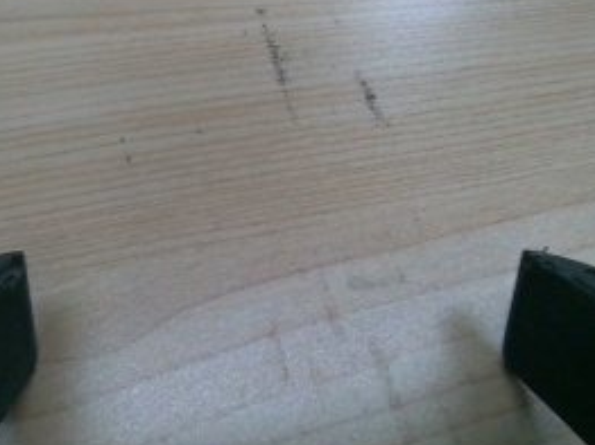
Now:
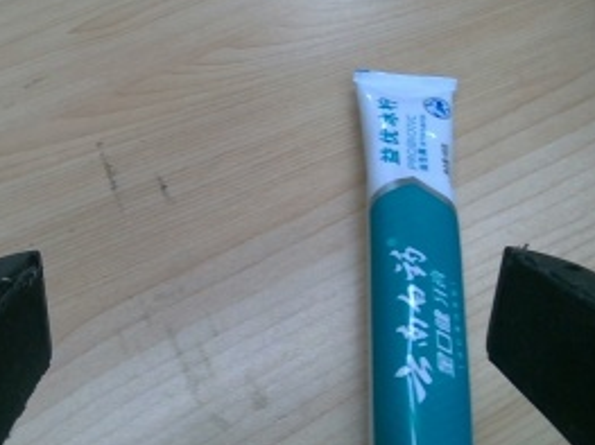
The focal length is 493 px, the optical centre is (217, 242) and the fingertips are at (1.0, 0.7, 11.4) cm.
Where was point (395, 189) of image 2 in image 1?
out of view
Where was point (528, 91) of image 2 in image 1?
out of view
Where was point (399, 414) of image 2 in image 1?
out of view
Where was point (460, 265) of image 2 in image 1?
out of view
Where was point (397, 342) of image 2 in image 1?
out of view
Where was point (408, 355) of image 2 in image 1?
out of view
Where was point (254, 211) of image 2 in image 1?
[535, 168]
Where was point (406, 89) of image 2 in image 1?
out of view
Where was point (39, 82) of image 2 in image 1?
out of view
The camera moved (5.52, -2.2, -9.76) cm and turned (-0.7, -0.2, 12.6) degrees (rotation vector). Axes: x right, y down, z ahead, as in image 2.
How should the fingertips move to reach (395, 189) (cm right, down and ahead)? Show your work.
Same point in image 1: out of view, so can't triangulate
Depth: about 18.9 cm
Right of the camera = (x - centre x) * depth / focal length = (395 - 217) * 18.9 / 493 = 6.8 cm
Down from the camera = (y - centre y) * depth / focal length = (189 - 242) * 18.9 / 493 = -2.0 cm
Offset = (right, down, depth) - fingertips = (6.8, -2.0, 18.9) - (1.0, 0.7, 11.4) = (5.8, -2.7, 7.5) cm
Between the fingers? no
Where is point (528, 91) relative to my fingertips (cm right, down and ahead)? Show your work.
Same point in image 1: out of view, so can't triangulate
Depth: about 22.7 cm
Right of the camera: about 14.5 cm
Down from the camera: about -7.0 cm
Offset = (right, down, depth) - fingertips = (14.5, -7.0, 22.7) - (1.0, 0.7, 11.4) = (13.5, -7.7, 11.3) cm
Between the fingers? no
